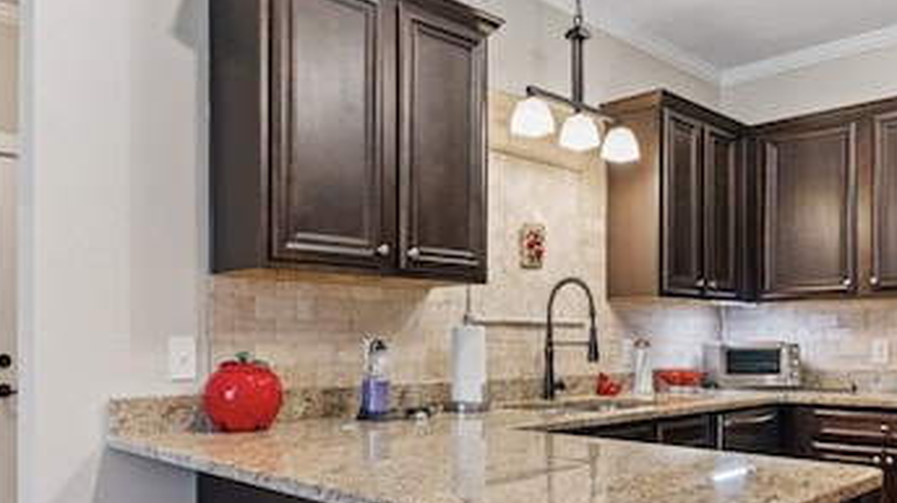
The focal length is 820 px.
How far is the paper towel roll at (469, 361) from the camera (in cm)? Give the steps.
Opposite edges: (471, 323), (469, 409)
Real size ~ 33.0 cm
Size in the image = sqrt((471 - 469)**2 + (409 - 323)**2) = 86 px
Depth = focal length * real size / size in the image = 820 * 33.0 / 86 = 314.7 cm
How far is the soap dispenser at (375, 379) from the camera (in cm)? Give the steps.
Opposite edges: (382, 338), (374, 420)
Real size ~ 28.0 cm
Size in the image = sqrt((382 - 374)**2 + (420 - 338)**2) = 82 px
Depth = focal length * real size / size in the image = 820 * 28.0 / 82 = 280.0 cm
